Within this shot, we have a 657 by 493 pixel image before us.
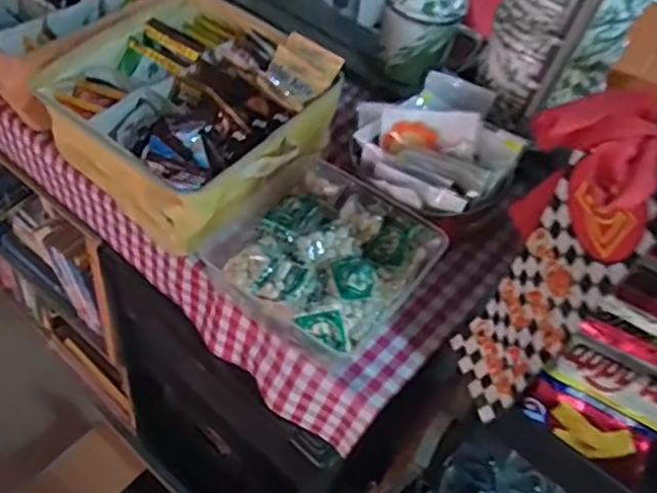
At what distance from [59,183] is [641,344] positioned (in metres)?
0.726

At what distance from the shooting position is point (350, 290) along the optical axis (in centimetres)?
64.5

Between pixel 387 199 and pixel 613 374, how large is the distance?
27.8 centimetres

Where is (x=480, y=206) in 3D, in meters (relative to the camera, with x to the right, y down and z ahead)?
(0.168, -0.045, 0.752)

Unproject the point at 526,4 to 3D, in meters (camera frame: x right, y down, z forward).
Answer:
(0.215, -0.265, 0.744)

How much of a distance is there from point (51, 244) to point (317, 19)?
0.590 metres

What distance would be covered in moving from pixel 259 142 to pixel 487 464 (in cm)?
50.7

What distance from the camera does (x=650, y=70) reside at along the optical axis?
94.8 cm

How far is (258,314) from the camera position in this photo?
27.07 inches

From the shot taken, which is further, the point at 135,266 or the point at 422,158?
the point at 135,266

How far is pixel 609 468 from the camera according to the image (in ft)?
2.028

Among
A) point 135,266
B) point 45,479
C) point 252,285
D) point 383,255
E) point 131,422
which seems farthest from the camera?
point 131,422

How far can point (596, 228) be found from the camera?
18.76 inches

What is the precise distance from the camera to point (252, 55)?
0.828m

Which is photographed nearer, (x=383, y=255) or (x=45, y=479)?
(x=383, y=255)

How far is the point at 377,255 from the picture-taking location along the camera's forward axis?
71.6 centimetres

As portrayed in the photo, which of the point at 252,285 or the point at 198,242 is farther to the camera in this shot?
the point at 198,242

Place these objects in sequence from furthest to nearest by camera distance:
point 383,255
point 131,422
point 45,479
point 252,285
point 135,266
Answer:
point 131,422 → point 45,479 → point 135,266 → point 383,255 → point 252,285

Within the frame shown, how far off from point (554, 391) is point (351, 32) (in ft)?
2.013

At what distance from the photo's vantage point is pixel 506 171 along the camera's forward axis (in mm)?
764

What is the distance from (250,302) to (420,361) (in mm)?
187

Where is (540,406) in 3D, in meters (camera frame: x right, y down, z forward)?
(0.199, 0.152, 0.636)

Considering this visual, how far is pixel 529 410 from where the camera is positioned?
2.079 ft
